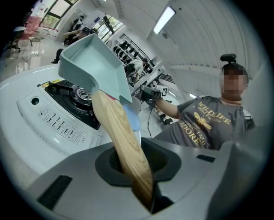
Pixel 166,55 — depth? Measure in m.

Around 2.582 m.

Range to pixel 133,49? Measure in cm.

It's 220.3 cm away.

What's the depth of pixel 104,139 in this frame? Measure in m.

0.250 m, roughly.

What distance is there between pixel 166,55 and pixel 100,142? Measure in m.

Just about 4.112 m.

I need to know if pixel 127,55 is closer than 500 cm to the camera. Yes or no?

Yes

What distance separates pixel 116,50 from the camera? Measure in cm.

Pixel 116,50 sits about 218.6 cm away.

